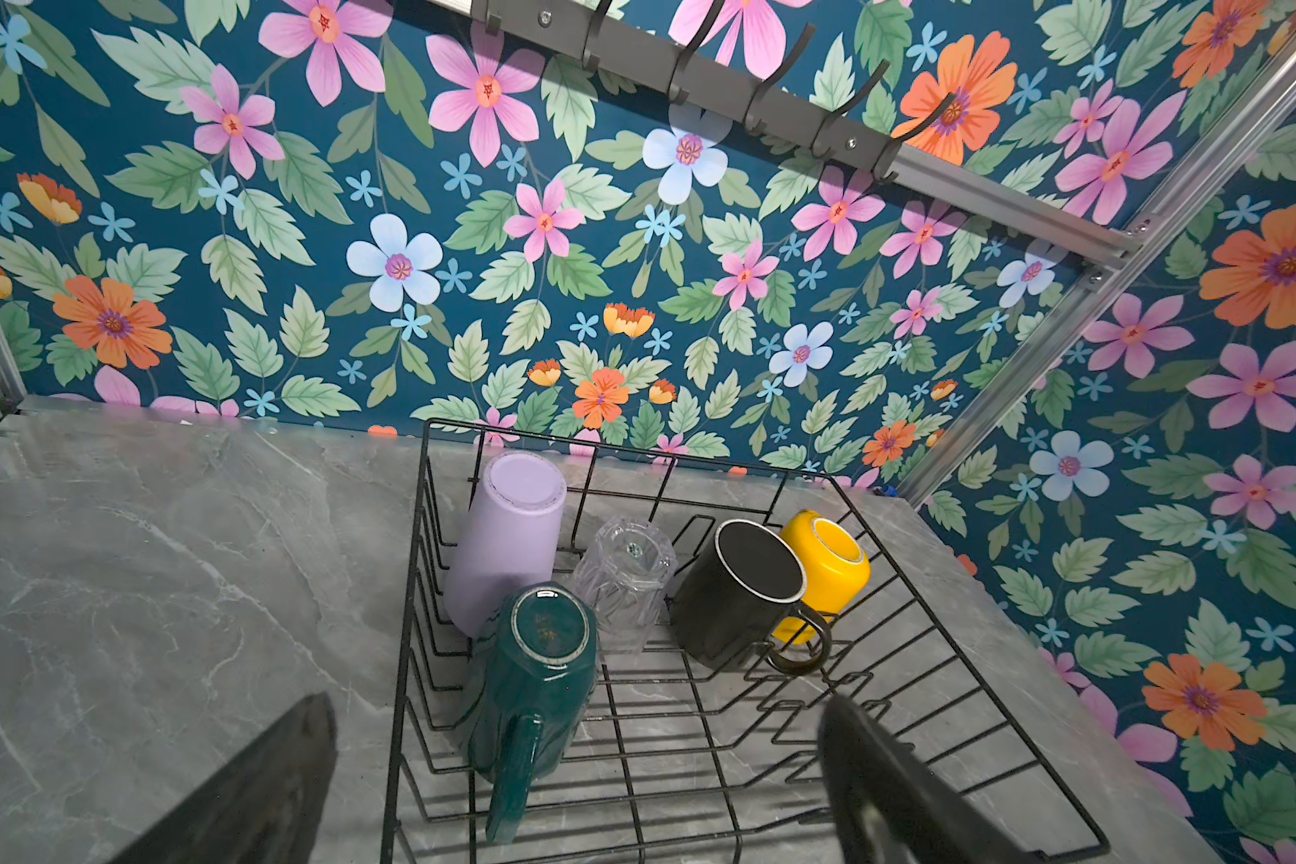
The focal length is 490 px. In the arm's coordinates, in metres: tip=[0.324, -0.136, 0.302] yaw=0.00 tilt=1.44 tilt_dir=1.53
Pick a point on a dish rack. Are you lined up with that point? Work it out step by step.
Dish rack: at (687, 778)
Spot straight below the gripper: below the image
Offset right in the image ≈ 0.178 m
Offset up in the image ≈ 0.127 m
Image right, in the arm's axes = (cos(yaw), sin(yaw)) = (cos(0.00), sin(0.00)) = (1.000, 0.000)
Image up, in the arm's axes = (-sin(yaw), cos(yaw)) = (0.000, 1.000)
Move = offset right × image right + offset up × image up = 0.178 × (1.000, 0.000) + 0.127 × (0.000, 1.000) = (0.178, 0.127) m
Target = tip + move = (0.324, -0.136) + (0.178, 0.127) = (0.502, -0.009) m
Distance to move = √(0.178² + 0.127²) = 0.219 m
Lined up (within 0.02 m)? 0.219 ≥ 0.02, so no
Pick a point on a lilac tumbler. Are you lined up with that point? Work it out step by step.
Lilac tumbler: at (506, 550)
Spot straight below the gripper: below the image
Offset right in the image ≈ 0.000 m
Offset up in the image ≈ 0.193 m
Image right, in the arm's axes = (cos(yaw), sin(yaw)) = (cos(0.00), sin(0.00)) = (1.000, 0.000)
Image up, in the arm's axes = (-sin(yaw), cos(yaw)) = (0.000, 1.000)
Move = offset right × image right + offset up × image up = 0.000 × (1.000, 0.000) + 0.193 × (0.000, 1.000) = (0.000, 0.193) m
Target = tip + move = (0.324, -0.136) + (0.000, 0.193) = (0.324, 0.057) m
Distance to move = √(0.000² + 0.193²) = 0.193 m
Lined up (within 0.02 m)? 0.193 ≥ 0.02, so no
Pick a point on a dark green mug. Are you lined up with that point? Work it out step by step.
Dark green mug: at (530, 678)
Spot straight below the gripper: below the image
Offset right in the image ≈ 0.022 m
Offset up in the image ≈ 0.103 m
Image right, in the arm's axes = (cos(yaw), sin(yaw)) = (cos(0.00), sin(0.00)) = (1.000, 0.000)
Image up, in the arm's axes = (-sin(yaw), cos(yaw)) = (0.000, 1.000)
Move = offset right × image right + offset up × image up = 0.022 × (1.000, 0.000) + 0.103 × (0.000, 1.000) = (0.022, 0.103) m
Target = tip + move = (0.324, -0.136) + (0.022, 0.103) = (0.346, -0.033) m
Distance to move = √(0.022² + 0.103²) = 0.105 m
Lined up (within 0.02 m)? 0.105 ≥ 0.02, so no
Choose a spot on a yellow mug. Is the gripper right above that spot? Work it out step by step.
Yellow mug: at (833, 559)
Spot straight below the gripper: below the image
Offset right in the image ≈ 0.282 m
Offset up in the image ≈ 0.249 m
Image right, in the arm's axes = (cos(yaw), sin(yaw)) = (cos(0.00), sin(0.00)) = (1.000, 0.000)
Image up, in the arm's axes = (-sin(yaw), cos(yaw)) = (0.000, 1.000)
Move = offset right × image right + offset up × image up = 0.282 × (1.000, 0.000) + 0.249 × (0.000, 1.000) = (0.282, 0.249) m
Target = tip + move = (0.324, -0.136) + (0.282, 0.249) = (0.606, 0.113) m
Distance to move = √(0.282² + 0.249²) = 0.376 m
Lined up (within 0.02 m)? 0.376 ≥ 0.02, so no
